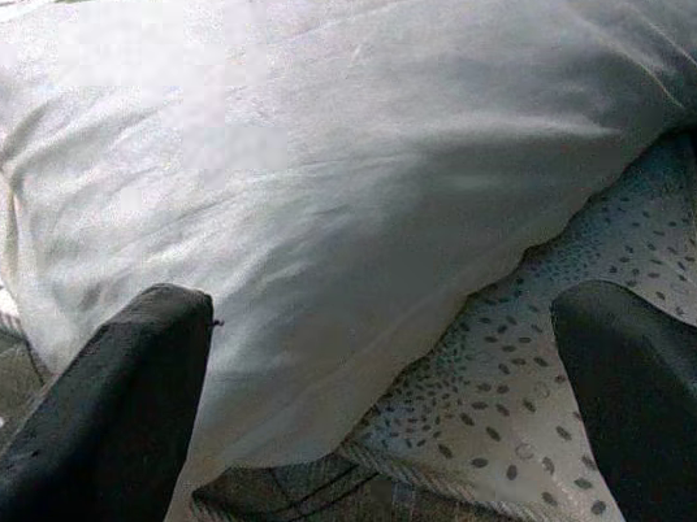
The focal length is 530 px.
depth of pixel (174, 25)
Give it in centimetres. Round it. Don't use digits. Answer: twenty-six centimetres
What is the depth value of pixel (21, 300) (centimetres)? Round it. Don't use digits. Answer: twenty-nine centimetres
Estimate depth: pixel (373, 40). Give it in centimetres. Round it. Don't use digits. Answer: twenty-five centimetres
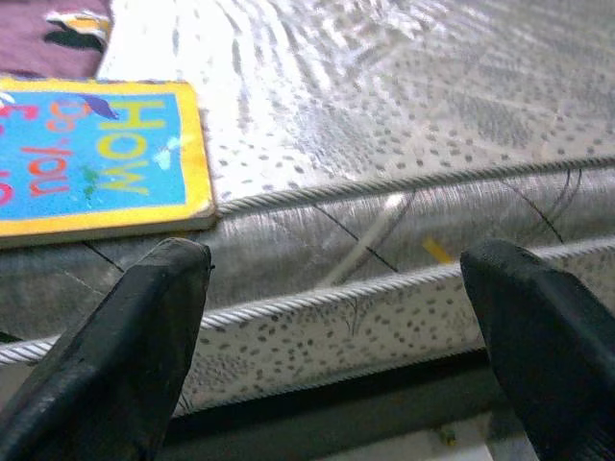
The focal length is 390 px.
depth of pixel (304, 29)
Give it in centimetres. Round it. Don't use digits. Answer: fifty-three centimetres
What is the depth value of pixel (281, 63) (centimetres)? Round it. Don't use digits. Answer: forty-three centimetres
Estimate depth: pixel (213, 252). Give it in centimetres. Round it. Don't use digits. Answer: twenty-four centimetres
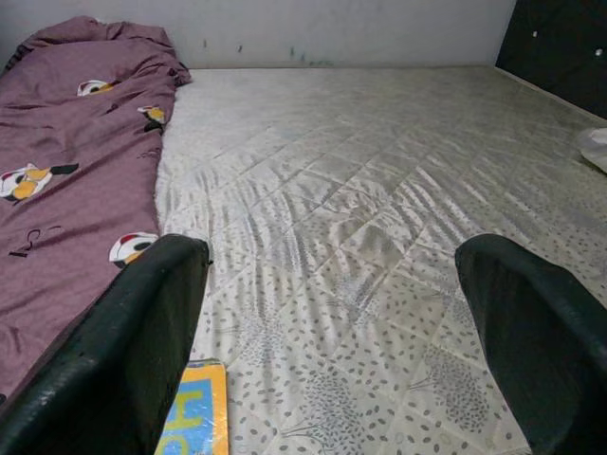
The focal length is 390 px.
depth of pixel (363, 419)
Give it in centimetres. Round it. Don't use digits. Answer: forty-one centimetres
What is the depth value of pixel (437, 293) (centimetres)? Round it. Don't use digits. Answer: fifty-six centimetres
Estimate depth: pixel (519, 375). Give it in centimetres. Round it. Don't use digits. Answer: eight centimetres
